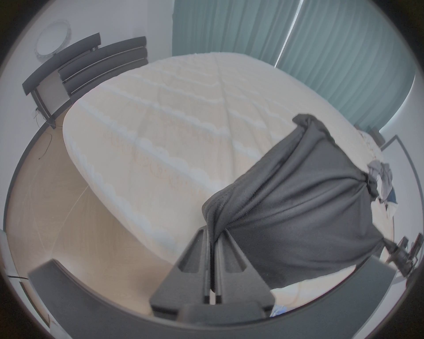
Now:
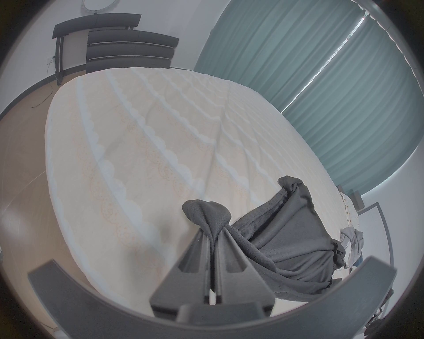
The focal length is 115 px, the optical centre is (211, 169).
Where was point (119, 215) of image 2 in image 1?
[168, 170]
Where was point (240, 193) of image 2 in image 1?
[260, 133]
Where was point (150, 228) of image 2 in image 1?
[197, 173]
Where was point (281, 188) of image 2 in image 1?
[297, 126]
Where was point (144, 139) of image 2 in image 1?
[165, 115]
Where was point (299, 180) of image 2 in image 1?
[312, 116]
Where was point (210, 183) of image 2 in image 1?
[232, 130]
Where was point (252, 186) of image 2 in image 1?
[269, 127]
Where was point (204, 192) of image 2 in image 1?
[230, 136]
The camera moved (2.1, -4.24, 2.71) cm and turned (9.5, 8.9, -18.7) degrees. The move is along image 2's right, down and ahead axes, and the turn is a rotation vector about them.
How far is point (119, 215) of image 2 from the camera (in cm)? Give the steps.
Match in image 1: (168, 170)
Lens distortion: too large to triangulate
Estimated depth: about 8.9 cm
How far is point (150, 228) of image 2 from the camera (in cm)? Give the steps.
Match in image 1: (197, 173)
Lens distortion: too large to triangulate
Estimated depth: about 9.7 cm
